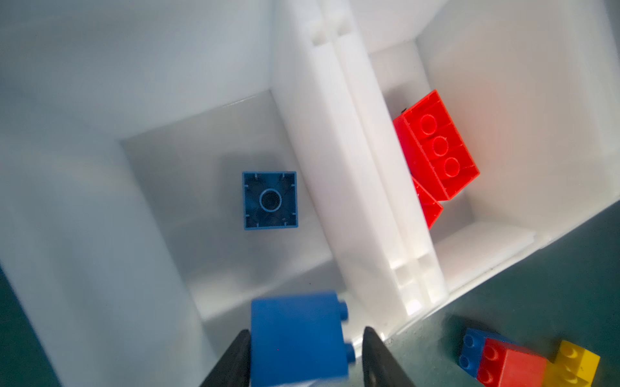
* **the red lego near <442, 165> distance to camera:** 15.3 cm
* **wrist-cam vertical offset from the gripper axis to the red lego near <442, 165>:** up: 4.2 cm
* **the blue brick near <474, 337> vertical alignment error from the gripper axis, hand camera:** down: 8.2 cm
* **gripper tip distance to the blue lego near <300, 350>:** 1.5 cm
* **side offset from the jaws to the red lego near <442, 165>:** right: 9.8 cm
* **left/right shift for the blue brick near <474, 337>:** right: 13.9 cm
